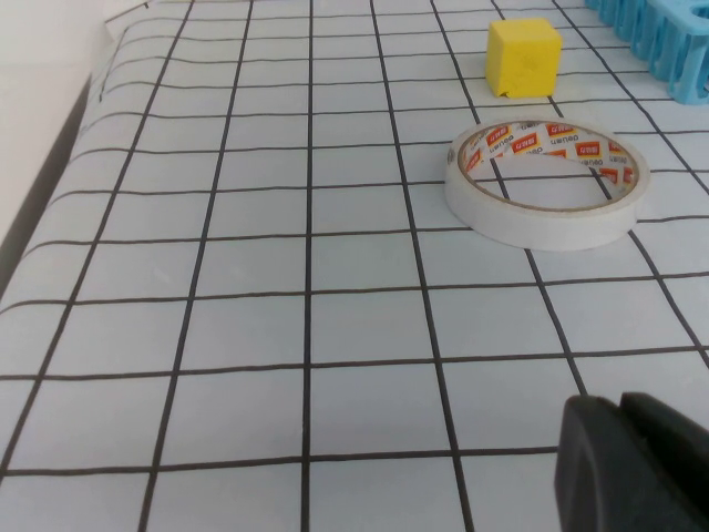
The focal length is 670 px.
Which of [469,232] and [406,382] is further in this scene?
[469,232]

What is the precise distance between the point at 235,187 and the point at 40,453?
17.2cm

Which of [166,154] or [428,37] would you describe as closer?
[166,154]

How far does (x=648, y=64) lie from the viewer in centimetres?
47.0

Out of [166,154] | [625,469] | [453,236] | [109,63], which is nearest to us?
[625,469]

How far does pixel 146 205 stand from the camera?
0.345 m

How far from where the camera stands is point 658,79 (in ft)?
1.484

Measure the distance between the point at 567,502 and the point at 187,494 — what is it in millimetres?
143

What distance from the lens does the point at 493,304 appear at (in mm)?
284

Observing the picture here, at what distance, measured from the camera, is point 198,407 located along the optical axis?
24.4 centimetres

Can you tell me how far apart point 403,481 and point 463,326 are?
77 millimetres

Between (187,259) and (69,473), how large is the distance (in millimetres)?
114

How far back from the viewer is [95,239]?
32.3 cm

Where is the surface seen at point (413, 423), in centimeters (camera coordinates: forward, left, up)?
(23.7, -2.0, -5.3)

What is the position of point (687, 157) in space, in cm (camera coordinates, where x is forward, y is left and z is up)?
(37.3, -18.2, 6.3)

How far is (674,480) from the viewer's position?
8.6cm

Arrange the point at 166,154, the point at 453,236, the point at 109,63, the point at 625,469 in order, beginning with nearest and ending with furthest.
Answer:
1. the point at 625,469
2. the point at 453,236
3. the point at 166,154
4. the point at 109,63

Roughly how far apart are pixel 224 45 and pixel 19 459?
36.9 cm

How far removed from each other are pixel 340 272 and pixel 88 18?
0.475m

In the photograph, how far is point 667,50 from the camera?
0.437 m

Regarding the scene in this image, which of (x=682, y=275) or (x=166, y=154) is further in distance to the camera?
(x=166, y=154)

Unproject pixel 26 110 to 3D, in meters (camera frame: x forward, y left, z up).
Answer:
(0.579, 0.281, 0.139)

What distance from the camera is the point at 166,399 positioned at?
247 millimetres
